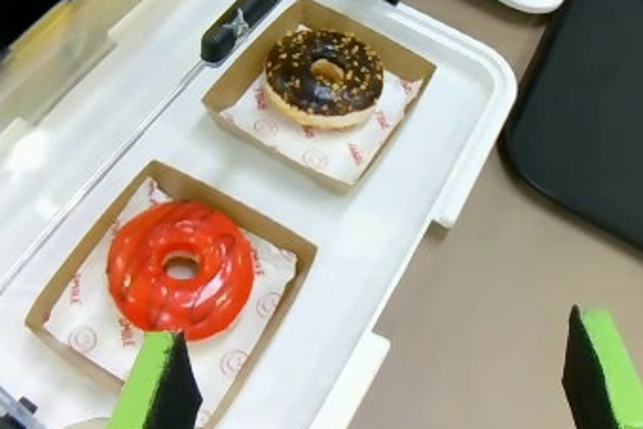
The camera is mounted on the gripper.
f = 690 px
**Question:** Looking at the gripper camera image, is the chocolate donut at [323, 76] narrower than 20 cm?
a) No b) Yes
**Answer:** b

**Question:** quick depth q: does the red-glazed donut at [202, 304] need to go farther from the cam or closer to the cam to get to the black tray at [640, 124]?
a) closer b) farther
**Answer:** b

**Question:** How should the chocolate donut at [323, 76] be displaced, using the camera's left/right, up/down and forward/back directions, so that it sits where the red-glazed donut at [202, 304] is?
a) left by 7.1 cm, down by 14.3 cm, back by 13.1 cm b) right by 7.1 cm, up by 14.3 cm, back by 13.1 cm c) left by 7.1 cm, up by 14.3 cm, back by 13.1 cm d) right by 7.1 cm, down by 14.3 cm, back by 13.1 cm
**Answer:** a

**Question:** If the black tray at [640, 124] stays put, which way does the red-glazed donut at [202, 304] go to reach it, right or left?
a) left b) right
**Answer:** b

